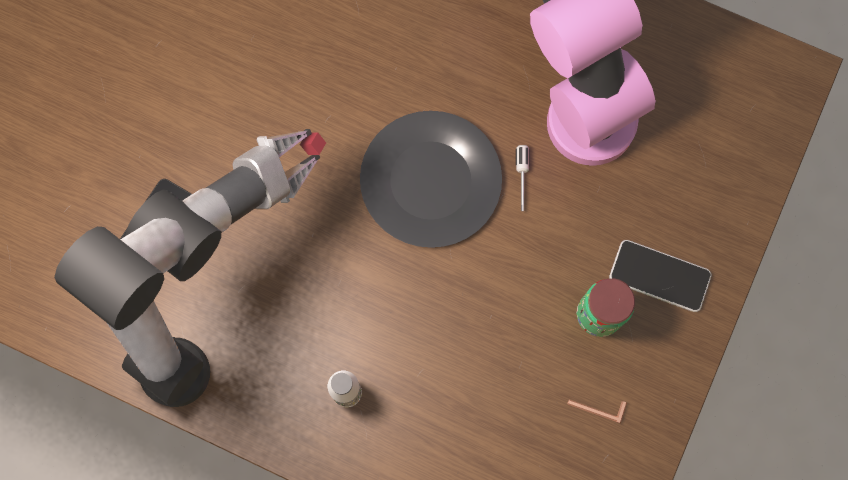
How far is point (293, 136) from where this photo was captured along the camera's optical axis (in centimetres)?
152.9

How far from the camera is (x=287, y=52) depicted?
72.86 inches

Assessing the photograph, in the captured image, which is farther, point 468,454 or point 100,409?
point 100,409

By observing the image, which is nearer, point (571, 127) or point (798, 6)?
point (571, 127)

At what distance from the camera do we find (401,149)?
180.9 centimetres

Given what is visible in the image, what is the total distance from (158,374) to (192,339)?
19.1 cm

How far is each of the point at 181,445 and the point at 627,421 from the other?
1204mm

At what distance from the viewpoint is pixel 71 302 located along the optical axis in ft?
5.760

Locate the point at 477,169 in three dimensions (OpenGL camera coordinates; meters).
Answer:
(0.084, 0.111, -1.799)

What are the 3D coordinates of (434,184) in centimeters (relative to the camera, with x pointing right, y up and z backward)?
(1.7, 8.8, -179.8)

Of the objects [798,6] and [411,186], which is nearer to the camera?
[411,186]

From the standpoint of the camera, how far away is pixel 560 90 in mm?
1675

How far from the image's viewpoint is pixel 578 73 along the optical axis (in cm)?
163.2

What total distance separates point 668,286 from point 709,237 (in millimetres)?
106

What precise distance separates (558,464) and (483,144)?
508 millimetres

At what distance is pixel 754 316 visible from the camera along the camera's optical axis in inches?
103.36

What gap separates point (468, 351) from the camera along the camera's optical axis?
5.715 ft
